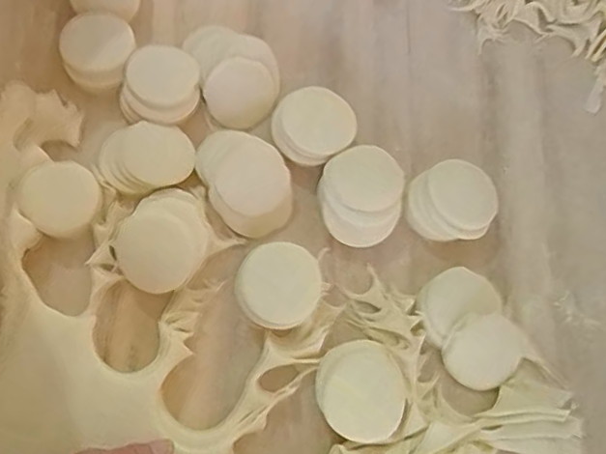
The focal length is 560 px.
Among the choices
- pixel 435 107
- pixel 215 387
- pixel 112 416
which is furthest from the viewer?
pixel 435 107

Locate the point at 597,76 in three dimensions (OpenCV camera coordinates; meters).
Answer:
(0.266, -0.136, 0.531)

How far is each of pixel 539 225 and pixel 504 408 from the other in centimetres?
15.3

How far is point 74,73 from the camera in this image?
1.511ft

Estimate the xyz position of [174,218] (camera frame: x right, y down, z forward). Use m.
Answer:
(-0.098, -0.006, 0.425)

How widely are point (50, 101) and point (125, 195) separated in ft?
0.335

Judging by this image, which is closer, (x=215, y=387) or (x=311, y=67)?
(x=215, y=387)

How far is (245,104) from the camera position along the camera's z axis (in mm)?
485

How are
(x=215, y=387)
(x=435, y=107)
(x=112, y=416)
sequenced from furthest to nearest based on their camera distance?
(x=435, y=107) > (x=215, y=387) > (x=112, y=416)

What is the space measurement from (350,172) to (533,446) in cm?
24.5

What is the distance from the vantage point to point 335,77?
0.503m

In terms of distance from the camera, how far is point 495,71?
528 mm

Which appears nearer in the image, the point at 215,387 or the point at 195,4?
the point at 215,387

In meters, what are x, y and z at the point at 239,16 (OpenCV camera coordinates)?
(-0.059, -0.193, 0.515)

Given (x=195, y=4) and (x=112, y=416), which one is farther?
(x=195, y=4)

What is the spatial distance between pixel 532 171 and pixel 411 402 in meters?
0.226

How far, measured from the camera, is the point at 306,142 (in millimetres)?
455

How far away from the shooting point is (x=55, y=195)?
433mm

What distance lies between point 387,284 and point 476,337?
0.077 meters

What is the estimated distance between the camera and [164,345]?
0.408m

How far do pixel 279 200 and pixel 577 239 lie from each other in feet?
0.817

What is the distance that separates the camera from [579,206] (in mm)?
491

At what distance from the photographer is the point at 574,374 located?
0.457 m
